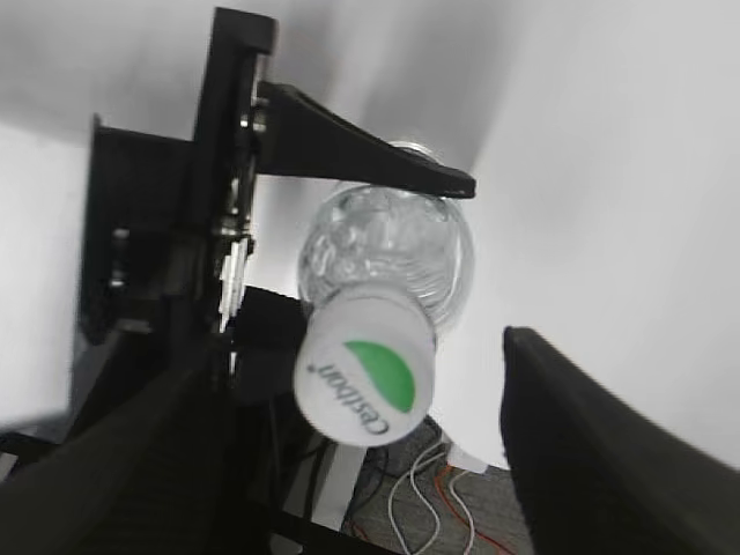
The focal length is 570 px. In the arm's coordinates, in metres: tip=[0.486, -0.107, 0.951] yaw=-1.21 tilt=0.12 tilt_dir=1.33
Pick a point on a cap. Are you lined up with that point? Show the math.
Cap: at (364, 372)
Spot straight below the gripper: (367, 375)
Offset right in the picture ~ -0.001 m
Offset up in the picture ~ 0.001 m
Picture right, in the arm's axes = (cos(yaw), sin(yaw)) = (cos(-1.21), sin(-1.21)) = (0.353, -0.936)
Picture up, in the arm's axes = (-sin(yaw), cos(yaw)) = (0.936, 0.353)
Move = offset right * picture right + offset up * picture up = -0.001 * (0.353, -0.936) + 0.001 * (0.936, 0.353) = (0.001, 0.001) m
Goal = tip + move = (0.486, -0.107) + (0.001, 0.001) = (0.487, -0.106) m
Length of the move = sqrt(0.001**2 + 0.001**2) = 0.001 m
Lined up (within 0.02 m)? 0.001 < 0.02, so yes
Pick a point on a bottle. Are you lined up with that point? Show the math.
Bottle: at (389, 249)
Spot straight below the gripper: (367, 375)
Offset right in the picture ~ 0.001 m
Offset up in the picture ~ 0.006 m
Picture right, in the arm's axes = (cos(yaw), sin(yaw)) = (cos(-1.21), sin(-1.21)) = (0.353, -0.936)
Picture up, in the arm's axes = (-sin(yaw), cos(yaw)) = (0.936, 0.353)
Move = offset right * picture right + offset up * picture up = 0.001 * (0.353, -0.936) + 0.006 * (0.936, 0.353) = (0.006, 0.001) m
Goal = tip + move = (0.486, -0.107) + (0.006, 0.001) = (0.492, -0.106) m
Length of the move = sqrt(0.006**2 + 0.001**2) = 0.006 m
Lined up (within 0.02 m)? 0.006 < 0.02, so yes
